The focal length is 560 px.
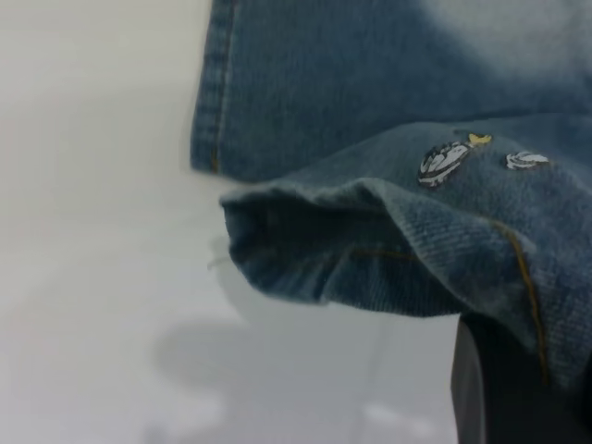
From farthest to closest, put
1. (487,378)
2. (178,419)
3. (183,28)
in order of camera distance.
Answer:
(183,28)
(178,419)
(487,378)

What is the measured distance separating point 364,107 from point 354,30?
0.051 m

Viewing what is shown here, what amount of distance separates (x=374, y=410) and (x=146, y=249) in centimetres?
14.6

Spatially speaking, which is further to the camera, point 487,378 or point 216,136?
point 216,136

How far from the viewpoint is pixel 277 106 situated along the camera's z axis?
1.070 ft

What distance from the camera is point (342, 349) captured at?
0.299 m

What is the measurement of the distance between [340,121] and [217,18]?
3.83 inches

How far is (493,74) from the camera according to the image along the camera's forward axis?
34.4 centimetres

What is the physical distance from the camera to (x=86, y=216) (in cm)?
30.4

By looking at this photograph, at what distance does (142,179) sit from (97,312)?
74 millimetres

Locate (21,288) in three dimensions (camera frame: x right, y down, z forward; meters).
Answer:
(-0.143, 0.030, 0.291)

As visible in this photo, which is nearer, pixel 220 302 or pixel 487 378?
pixel 487 378

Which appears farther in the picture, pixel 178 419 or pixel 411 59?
pixel 411 59

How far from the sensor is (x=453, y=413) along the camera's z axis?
11.68 inches

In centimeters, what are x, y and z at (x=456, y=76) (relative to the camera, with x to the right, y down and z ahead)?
(9.2, -9.1, 34.0)

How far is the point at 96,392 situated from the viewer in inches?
11.14

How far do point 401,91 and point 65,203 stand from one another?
199 millimetres

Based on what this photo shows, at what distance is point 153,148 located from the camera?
31.7 centimetres

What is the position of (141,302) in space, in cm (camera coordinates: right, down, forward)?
(-8.4, 3.8, 29.6)

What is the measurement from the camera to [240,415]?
0.286 metres

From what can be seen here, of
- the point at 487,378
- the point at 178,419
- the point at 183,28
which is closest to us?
the point at 487,378

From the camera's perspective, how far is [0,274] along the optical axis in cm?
29.2

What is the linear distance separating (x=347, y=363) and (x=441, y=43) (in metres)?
0.199
